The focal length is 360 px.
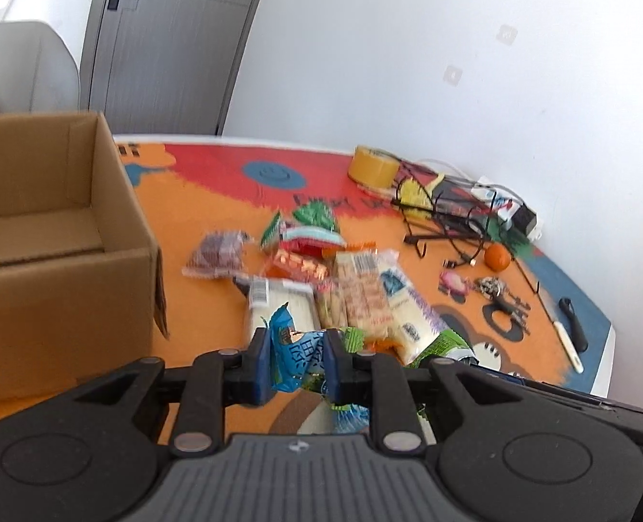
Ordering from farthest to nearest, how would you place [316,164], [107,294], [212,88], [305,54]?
1. [212,88]
2. [305,54]
3. [316,164]
4. [107,294]

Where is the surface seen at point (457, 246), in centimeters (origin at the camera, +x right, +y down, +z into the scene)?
(20.2, -2.1, 50.3)

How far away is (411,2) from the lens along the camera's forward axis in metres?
0.842

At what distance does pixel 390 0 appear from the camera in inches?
35.41

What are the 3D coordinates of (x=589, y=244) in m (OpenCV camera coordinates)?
(0.569, -0.029, 0.598)

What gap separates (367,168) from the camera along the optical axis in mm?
551

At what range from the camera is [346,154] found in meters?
0.679

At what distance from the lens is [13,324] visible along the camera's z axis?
107 millimetres

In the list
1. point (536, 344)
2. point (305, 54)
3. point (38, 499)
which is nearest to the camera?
point (38, 499)

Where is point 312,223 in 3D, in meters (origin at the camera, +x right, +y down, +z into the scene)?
(-0.009, -0.037, 0.356)

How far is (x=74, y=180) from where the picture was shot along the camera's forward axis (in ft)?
0.828

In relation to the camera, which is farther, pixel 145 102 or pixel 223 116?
pixel 223 116

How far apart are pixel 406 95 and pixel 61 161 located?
3.045 feet

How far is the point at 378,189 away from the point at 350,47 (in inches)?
31.49

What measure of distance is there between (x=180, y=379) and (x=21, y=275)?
0.081m

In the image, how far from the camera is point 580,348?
1.256 feet

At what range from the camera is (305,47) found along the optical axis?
4.131 ft

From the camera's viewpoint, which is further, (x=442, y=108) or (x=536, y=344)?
(x=442, y=108)

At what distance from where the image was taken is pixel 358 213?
0.469m

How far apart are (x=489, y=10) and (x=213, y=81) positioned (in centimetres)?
149.0

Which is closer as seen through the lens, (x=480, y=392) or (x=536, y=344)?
(x=480, y=392)

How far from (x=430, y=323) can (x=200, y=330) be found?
6.86 inches

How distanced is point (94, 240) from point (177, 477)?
26.1 cm
